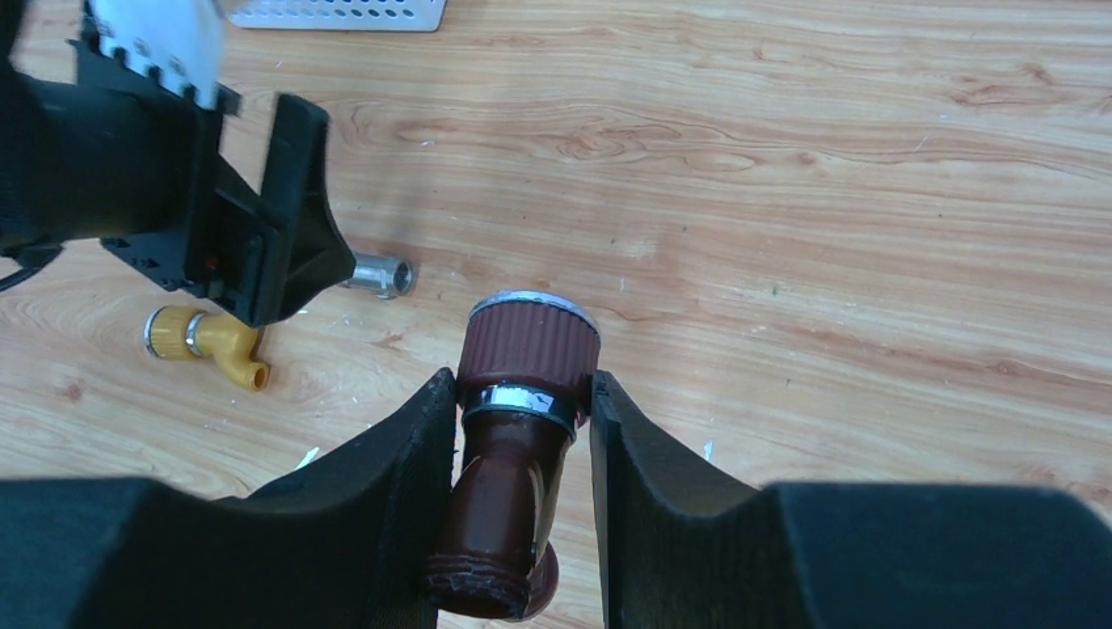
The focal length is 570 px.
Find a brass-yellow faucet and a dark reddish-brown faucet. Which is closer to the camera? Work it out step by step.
Brass-yellow faucet: pixel (186, 334), depth: about 38.1 cm
Dark reddish-brown faucet: pixel (530, 343), depth: about 13.6 cm
Depths: 13.6 < 38.1
Closer to the camera: dark reddish-brown faucet
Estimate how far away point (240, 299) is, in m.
0.246
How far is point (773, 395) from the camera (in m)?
0.323
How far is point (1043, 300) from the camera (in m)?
0.306
